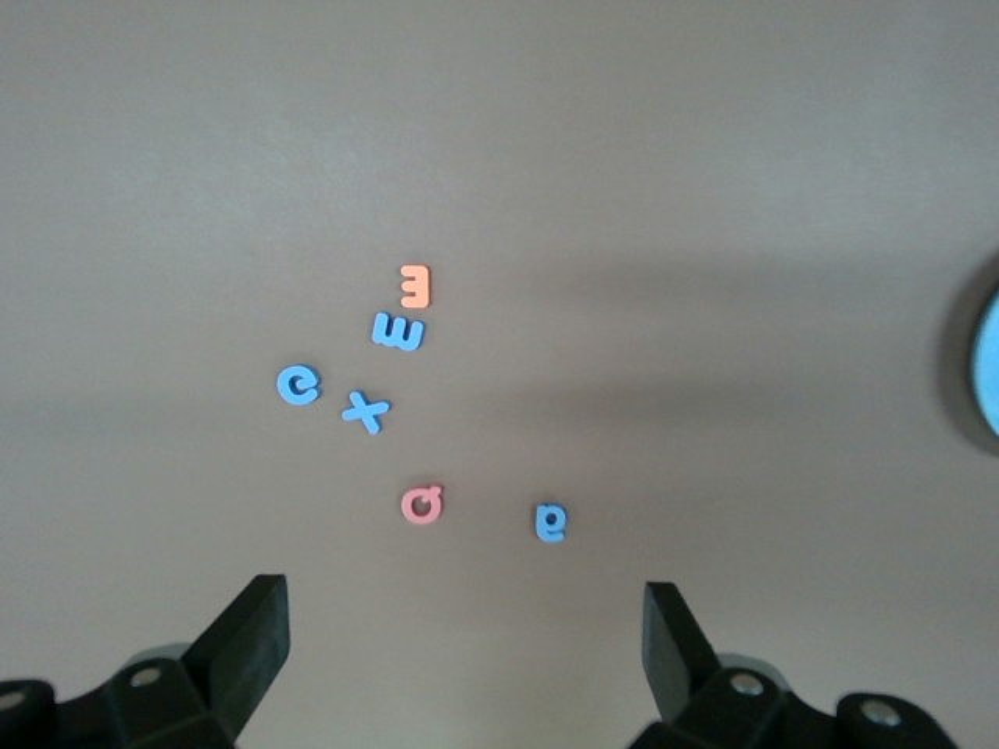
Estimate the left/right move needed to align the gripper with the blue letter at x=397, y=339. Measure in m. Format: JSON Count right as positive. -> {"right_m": -0.074}
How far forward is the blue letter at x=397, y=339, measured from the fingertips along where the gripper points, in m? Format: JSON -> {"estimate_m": 0.315}
